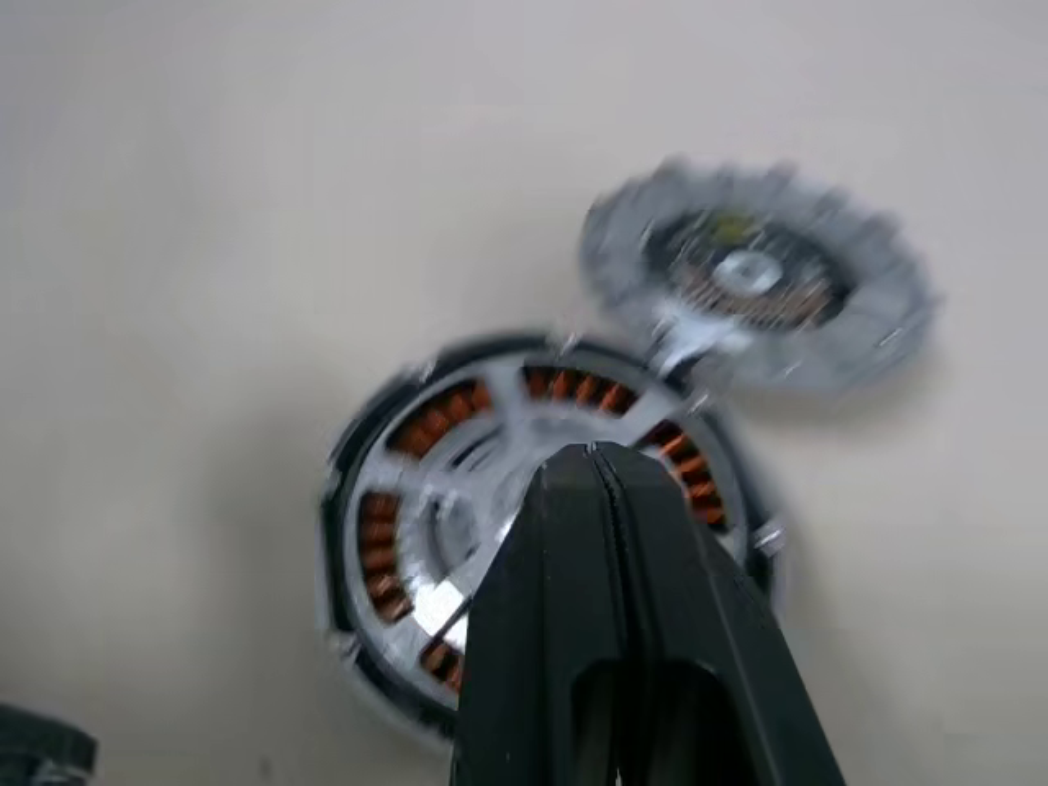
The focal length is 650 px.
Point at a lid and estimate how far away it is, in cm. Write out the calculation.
Location: (755, 271)
Endpoints: (584, 265), (927, 288)
Size in pixels = √((927 - 584)² + (288 - 265)²) = 344 px
Actual size ≈ 9.2 cm
Depth = focal length × actual size / size in pixels = 650 × 9.2 / 344 = 17.4 cm
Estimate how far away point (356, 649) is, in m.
0.119
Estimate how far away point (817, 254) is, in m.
0.186
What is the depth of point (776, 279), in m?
0.180
